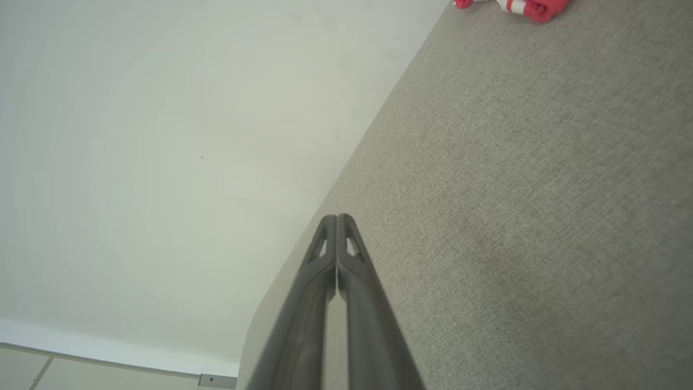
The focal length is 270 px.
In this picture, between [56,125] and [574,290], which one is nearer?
[574,290]

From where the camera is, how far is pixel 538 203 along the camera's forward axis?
0.151 m

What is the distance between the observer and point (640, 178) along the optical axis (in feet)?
0.375

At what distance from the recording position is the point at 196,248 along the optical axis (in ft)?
2.371

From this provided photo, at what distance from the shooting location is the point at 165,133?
55.4cm

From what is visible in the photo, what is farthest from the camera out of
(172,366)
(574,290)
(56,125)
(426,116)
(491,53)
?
(172,366)

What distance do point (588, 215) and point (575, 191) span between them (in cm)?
1.6

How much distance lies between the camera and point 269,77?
0.517 meters

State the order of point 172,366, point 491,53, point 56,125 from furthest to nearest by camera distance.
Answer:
1. point 172,366
2. point 56,125
3. point 491,53

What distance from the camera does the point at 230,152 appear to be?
1.932 feet

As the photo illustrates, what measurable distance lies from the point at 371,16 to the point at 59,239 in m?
0.913

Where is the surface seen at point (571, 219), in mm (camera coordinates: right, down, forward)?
(115, 2, 134)

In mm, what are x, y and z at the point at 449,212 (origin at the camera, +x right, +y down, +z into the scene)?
(80, -3, 209)

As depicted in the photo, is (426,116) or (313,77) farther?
(313,77)

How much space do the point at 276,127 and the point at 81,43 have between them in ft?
1.169

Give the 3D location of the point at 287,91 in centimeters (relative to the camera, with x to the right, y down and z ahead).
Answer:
(-12.3, -25.0, 53.3)

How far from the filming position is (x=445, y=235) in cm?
20.3

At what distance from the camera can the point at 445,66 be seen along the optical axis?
317 millimetres

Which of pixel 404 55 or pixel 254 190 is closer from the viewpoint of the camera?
pixel 404 55

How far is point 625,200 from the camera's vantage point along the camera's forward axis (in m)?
0.117

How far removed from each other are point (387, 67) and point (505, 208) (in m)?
0.456

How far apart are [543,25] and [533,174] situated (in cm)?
13.1

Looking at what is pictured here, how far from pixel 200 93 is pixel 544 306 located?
0.626 m
